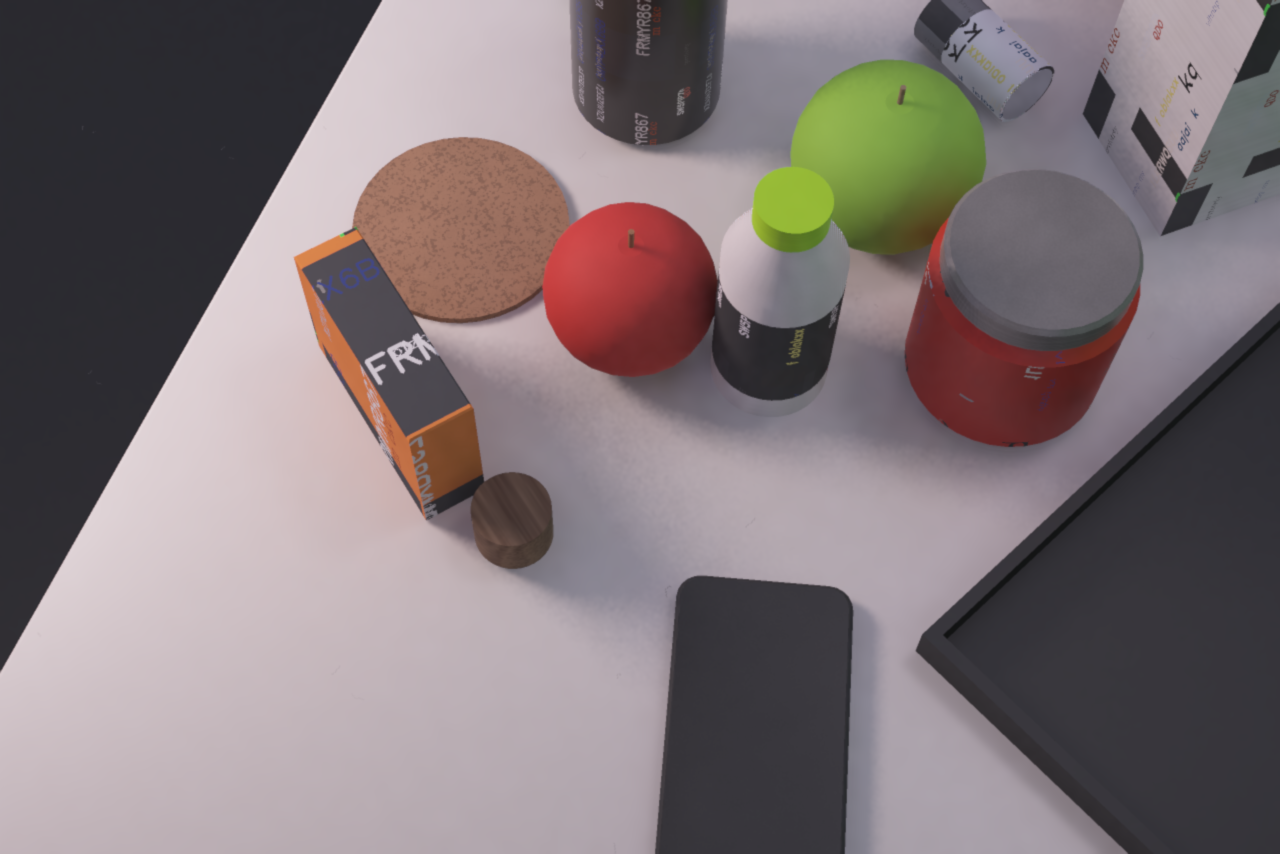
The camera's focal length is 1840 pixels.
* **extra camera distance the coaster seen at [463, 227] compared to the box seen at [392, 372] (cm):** 11.4
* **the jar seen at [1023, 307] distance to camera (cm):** 70.0
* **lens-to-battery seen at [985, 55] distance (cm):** 83.7
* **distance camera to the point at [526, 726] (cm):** 71.9
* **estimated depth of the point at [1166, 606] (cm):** 74.3
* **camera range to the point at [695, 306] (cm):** 74.9
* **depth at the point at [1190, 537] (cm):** 75.7
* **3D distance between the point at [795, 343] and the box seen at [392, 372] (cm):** 15.9
